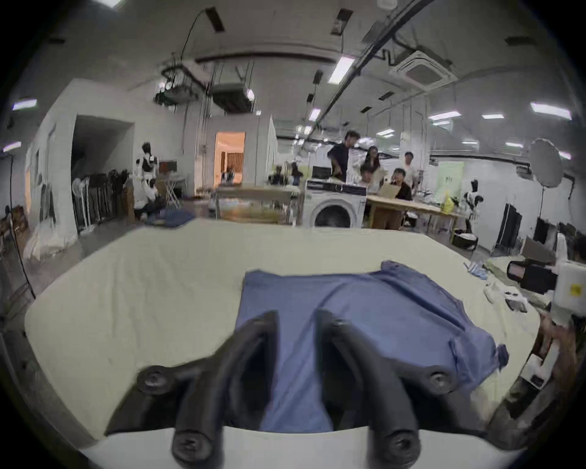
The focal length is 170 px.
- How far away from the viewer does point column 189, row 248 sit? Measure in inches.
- 23.9 inches
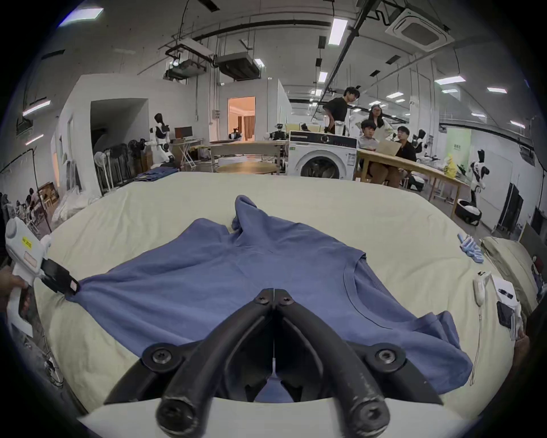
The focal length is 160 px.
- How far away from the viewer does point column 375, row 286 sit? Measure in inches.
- 9.1 inches
